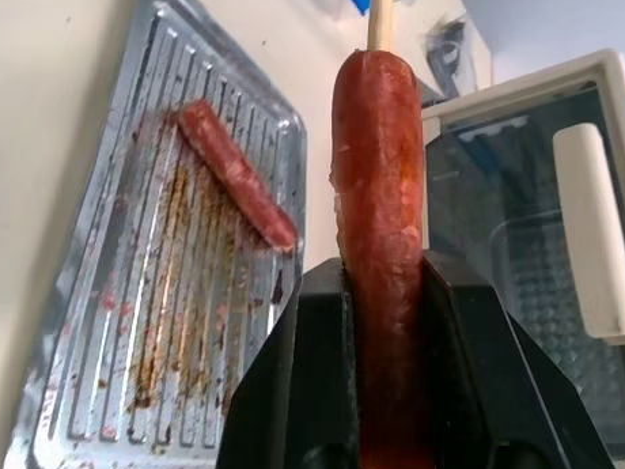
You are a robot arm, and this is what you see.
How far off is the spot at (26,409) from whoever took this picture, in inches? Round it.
Roughly 7 inches.

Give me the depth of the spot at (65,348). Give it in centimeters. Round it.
Roughly 19 centimeters.

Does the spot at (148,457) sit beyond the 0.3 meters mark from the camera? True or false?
False

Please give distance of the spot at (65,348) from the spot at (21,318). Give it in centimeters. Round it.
It comes to 2 centimeters.

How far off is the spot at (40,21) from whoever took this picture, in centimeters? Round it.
About 22 centimeters.

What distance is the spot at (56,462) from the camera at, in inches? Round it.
It's about 7 inches away.

